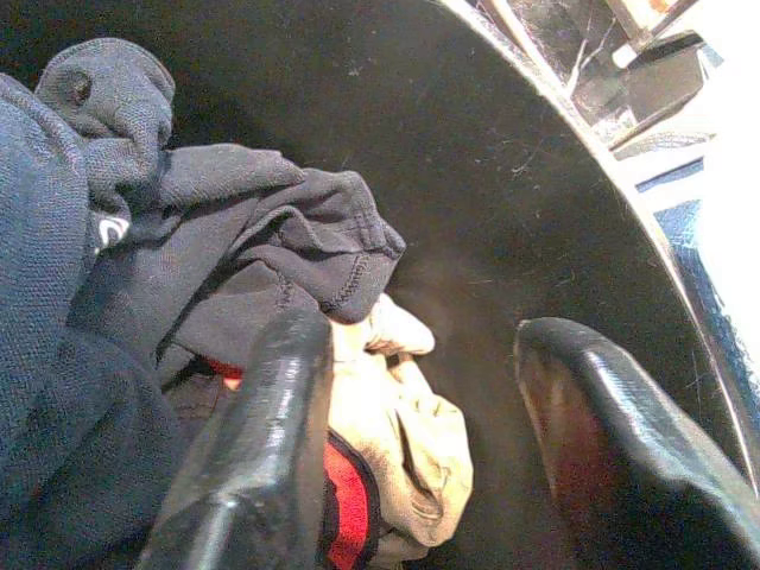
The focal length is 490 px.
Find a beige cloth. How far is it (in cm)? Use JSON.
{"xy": [407, 432], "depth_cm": 25.7}
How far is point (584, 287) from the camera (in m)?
0.252
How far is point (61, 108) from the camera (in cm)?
15.6
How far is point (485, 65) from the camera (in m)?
0.218
